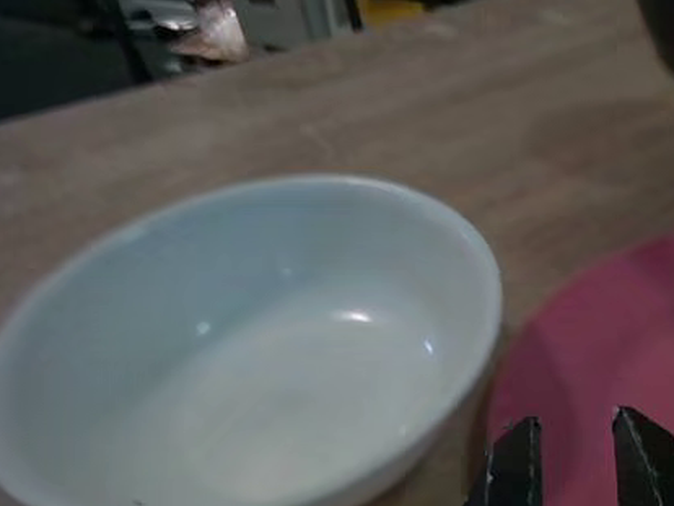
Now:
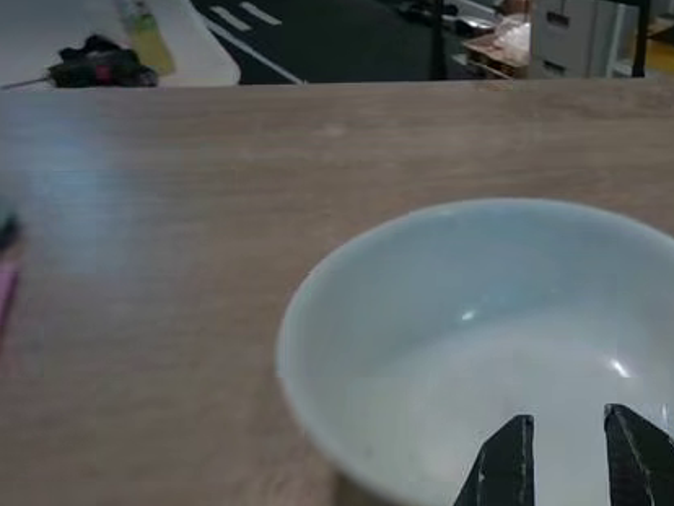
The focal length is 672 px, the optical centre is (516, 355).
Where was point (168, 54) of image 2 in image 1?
out of view
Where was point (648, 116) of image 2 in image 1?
[356, 72]
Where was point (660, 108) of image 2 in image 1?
[365, 61]
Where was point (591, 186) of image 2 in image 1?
[315, 157]
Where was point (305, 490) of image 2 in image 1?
out of view
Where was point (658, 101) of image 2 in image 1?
[362, 55]
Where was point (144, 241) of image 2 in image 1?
out of view
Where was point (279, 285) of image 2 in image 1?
out of view
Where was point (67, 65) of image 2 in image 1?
out of view
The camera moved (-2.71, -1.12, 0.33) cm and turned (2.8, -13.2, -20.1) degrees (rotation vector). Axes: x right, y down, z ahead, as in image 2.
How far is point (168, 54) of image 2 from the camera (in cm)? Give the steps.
Match in image 1: out of view, so can't triangulate
Estimated depth ~ 127.0 cm
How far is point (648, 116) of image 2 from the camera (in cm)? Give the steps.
Match in image 1: (356, 72)
Lens distortion: small
With the camera's turn undone = (356, 72) rotated by (-2.8, 13.2, 20.1) degrees = (609, 102)
Shift in x = 609 - 648 = -39 px
Pixels from centre = 609 - 516 = 93 px
Depth = (focal length * move right - pixels from centre * move ahead) / shift = (672 * (-2.71) - 93 * 0.33) / (-39) = (-1821.12 - 30.69) / (-39) = -1851.81 / (-39) = 47.5 cm
